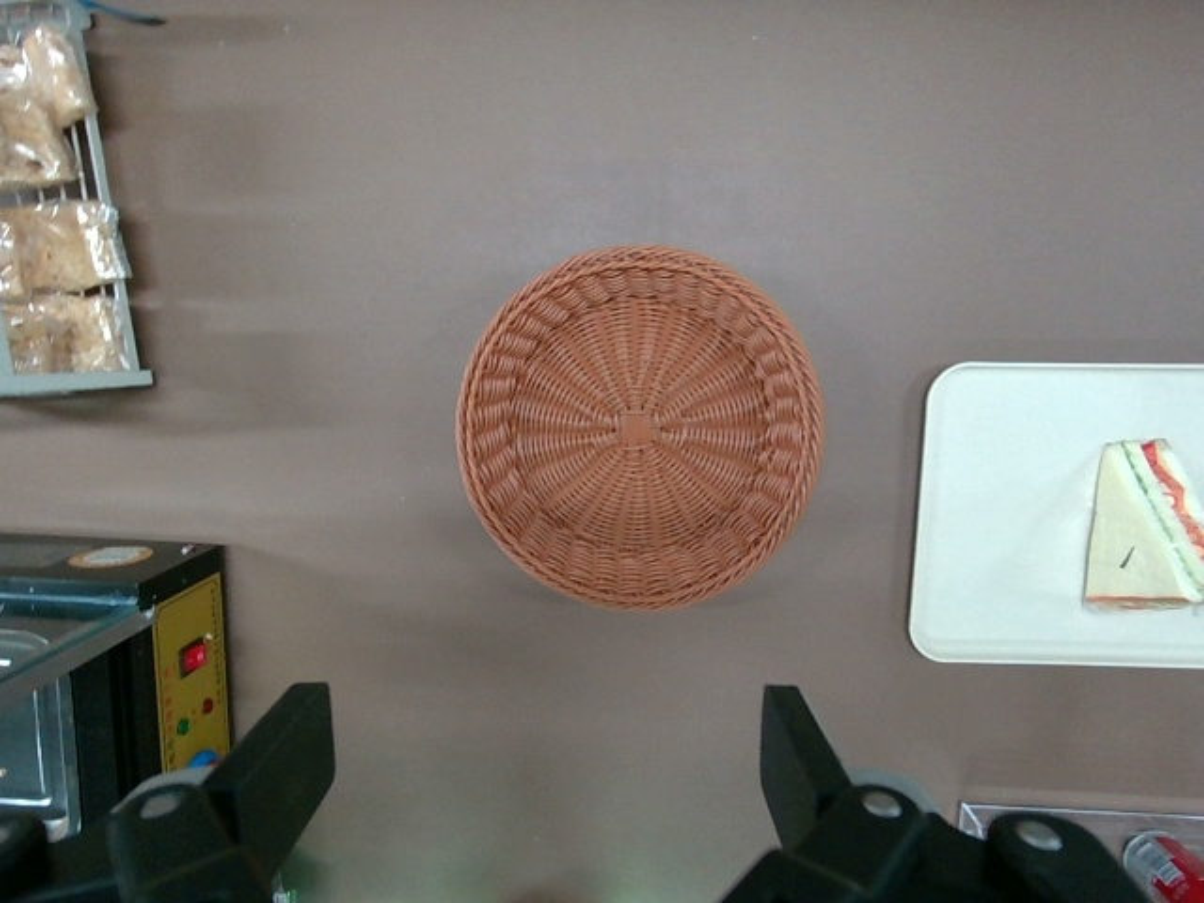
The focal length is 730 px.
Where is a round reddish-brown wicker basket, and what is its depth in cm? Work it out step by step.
Position in the image: (642, 412)
Endpoints: (458, 427), (823, 427)
Apparent size = 823 - 458 = 365 px
Actual size ≈ 29.1 cm
Depth = focal length × actual size / apparent size = 730 × 29.1 / 365 = 58.2 cm
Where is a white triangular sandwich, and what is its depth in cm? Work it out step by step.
Position in the image: (1148, 531)
Endpoints: (1143, 441), (1143, 608)
Apparent size = 608 - 441 = 167 px
Actual size ≈ 13.9 cm
Depth = focal length × actual size / apparent size = 730 × 13.9 / 167 = 60.8 cm
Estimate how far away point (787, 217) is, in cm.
60.4
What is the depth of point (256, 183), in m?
0.624
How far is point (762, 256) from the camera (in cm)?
61.0
